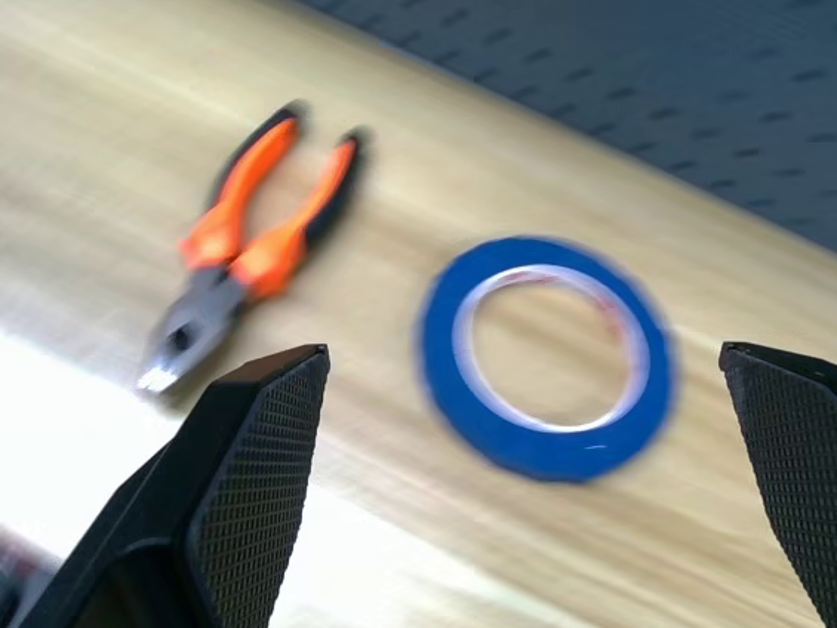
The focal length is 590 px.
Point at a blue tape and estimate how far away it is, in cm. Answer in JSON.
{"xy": [525, 445], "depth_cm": 23.4}
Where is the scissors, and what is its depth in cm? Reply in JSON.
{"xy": [234, 274], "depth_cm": 23.4}
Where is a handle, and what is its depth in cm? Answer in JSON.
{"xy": [212, 245], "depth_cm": 23.5}
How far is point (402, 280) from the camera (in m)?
0.264
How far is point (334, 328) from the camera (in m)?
0.244
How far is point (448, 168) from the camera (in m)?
0.307
